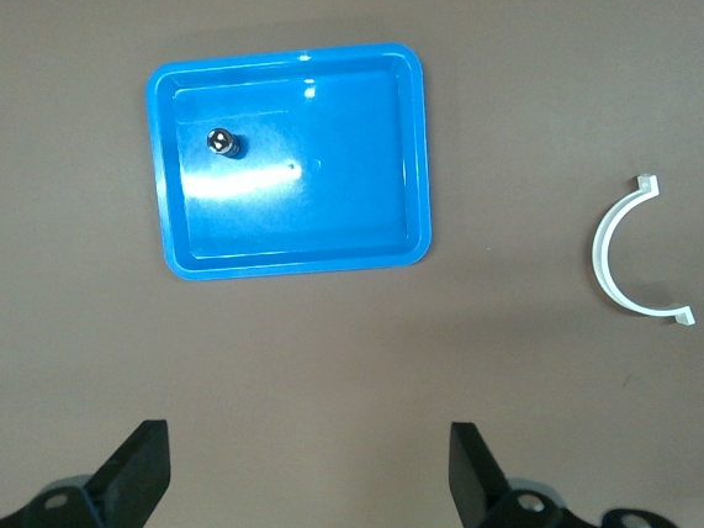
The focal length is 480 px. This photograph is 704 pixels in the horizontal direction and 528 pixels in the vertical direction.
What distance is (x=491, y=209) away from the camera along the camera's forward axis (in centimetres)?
61.5

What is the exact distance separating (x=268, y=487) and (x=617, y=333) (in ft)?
1.693

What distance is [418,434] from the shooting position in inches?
25.55

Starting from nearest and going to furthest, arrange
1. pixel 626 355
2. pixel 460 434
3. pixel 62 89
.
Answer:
pixel 460 434 < pixel 62 89 < pixel 626 355

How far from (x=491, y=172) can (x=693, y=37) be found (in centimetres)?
28.9

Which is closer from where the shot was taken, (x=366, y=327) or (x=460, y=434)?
(x=460, y=434)

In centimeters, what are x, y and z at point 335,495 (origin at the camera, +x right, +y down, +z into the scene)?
(-2.3, 32.1, 65.8)

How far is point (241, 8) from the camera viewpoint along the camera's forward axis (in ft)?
1.919

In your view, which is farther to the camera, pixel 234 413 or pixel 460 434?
pixel 234 413

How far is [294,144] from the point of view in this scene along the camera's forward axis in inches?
23.74

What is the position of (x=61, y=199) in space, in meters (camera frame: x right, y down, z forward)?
(-0.379, -0.084, 0.608)

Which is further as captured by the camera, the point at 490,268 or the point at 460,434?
the point at 490,268

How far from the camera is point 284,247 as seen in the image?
618 mm

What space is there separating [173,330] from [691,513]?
752 millimetres

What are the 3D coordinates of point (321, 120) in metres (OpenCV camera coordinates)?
(-0.039, -0.180, 0.599)

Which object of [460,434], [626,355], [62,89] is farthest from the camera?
[626,355]

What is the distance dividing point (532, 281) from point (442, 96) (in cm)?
26.3

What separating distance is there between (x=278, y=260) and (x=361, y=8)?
32.9 centimetres

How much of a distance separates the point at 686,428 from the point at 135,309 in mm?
759

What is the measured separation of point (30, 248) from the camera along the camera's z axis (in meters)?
0.615

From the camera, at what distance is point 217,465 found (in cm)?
65.1

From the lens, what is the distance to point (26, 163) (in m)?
0.603

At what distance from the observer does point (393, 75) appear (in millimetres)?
591
